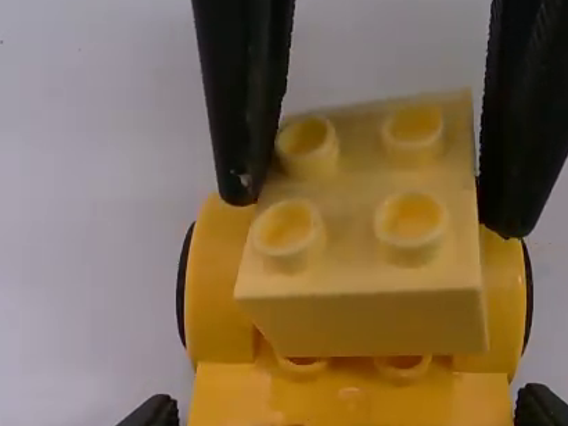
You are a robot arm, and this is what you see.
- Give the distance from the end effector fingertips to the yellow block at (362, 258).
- around 3.8 centimetres
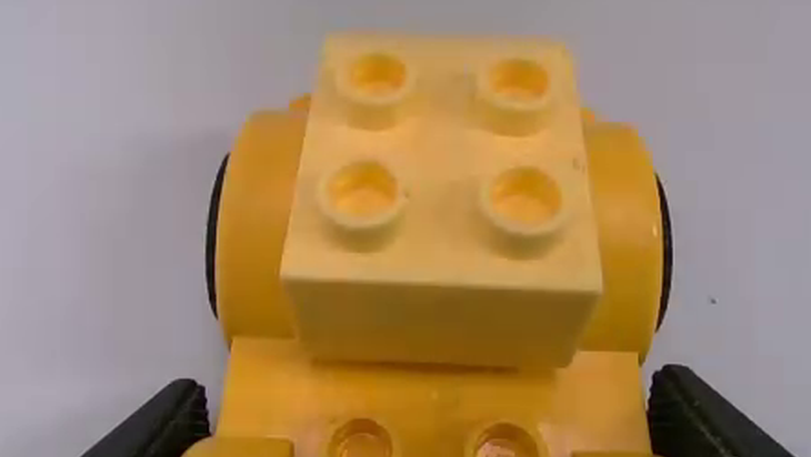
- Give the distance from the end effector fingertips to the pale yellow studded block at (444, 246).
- around 3.3 centimetres
